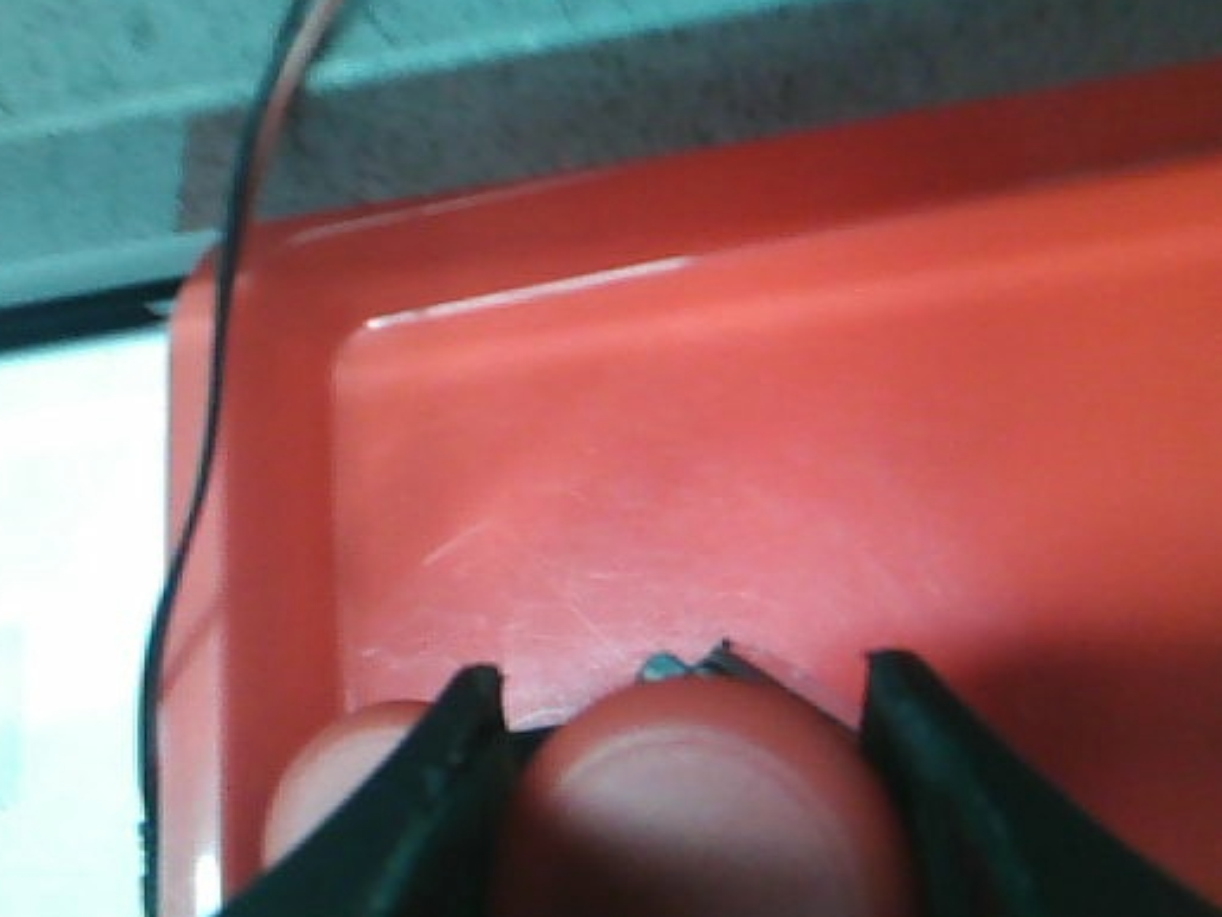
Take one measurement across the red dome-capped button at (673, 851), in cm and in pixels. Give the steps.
Physical size ≈ 3.1 cm
Edges: (500, 851), (905, 851)
Size in pixels = 905 - 500 = 405 px
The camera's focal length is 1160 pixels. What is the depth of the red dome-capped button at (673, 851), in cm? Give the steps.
Depth = focal length · physical size / size in pixels = 1160 · 3.1 / 405 = 8.9 cm
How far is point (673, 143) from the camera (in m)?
0.21
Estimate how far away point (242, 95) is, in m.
0.19
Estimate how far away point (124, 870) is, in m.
0.25
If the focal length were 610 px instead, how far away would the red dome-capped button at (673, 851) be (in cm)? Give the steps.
Depth = focal length · physical size / size in pixels = 610 · 3.1 / 405 = 4.7 cm
